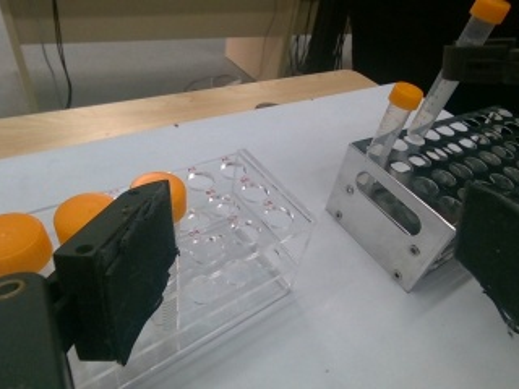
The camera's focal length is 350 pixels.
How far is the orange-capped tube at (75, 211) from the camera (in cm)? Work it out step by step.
True size ~ 1.8 cm
Opposite edges: (56, 229), (97, 193)
Apparent size = sqrt((97 - 56)**2 + (229 - 193)**2) = 55 px
Depth = focal length * true size / apparent size = 350 * 1.8 / 55 = 11.5 cm
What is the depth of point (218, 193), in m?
0.211
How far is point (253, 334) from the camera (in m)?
0.224
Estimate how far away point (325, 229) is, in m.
0.306
